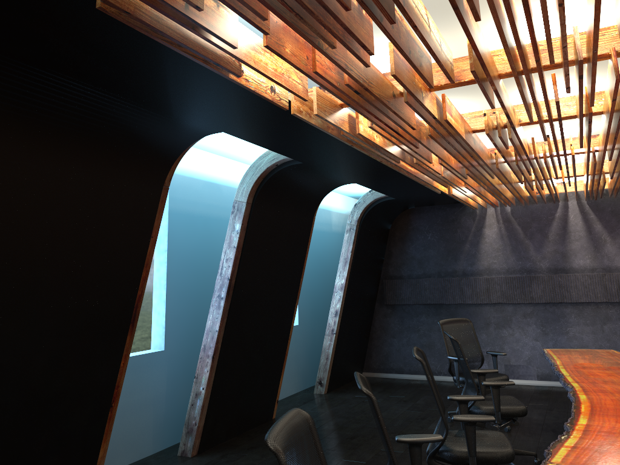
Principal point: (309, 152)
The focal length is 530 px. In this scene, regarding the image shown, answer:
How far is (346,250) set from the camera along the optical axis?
879cm

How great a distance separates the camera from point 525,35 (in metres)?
4.09

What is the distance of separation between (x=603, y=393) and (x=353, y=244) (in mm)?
4804

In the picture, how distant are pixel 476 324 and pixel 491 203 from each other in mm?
2149

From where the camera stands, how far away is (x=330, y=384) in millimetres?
8636

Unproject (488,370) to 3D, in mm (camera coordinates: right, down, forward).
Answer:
(1856, 2262, 5509)

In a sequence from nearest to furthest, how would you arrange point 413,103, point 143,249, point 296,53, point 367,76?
point 296,53
point 367,76
point 413,103
point 143,249

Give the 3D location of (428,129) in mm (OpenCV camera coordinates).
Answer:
(971, -188, 4354)

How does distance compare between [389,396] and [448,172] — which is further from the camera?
[389,396]

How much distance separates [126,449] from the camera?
5459 millimetres

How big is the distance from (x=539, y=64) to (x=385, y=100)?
977 mm

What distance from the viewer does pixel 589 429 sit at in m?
3.32

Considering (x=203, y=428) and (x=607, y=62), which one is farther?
(x=203, y=428)

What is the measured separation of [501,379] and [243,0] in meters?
5.96

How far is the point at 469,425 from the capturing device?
373 centimetres

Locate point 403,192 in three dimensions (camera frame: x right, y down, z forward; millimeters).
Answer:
(1427, 610, 8103)

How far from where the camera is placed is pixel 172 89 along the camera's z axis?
351 cm

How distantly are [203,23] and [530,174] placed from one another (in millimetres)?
5092

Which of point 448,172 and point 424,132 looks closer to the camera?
point 424,132

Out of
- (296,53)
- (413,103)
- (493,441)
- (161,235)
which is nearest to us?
(296,53)

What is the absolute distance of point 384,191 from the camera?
7.93m

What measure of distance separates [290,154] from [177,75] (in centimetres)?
224

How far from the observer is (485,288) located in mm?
9243
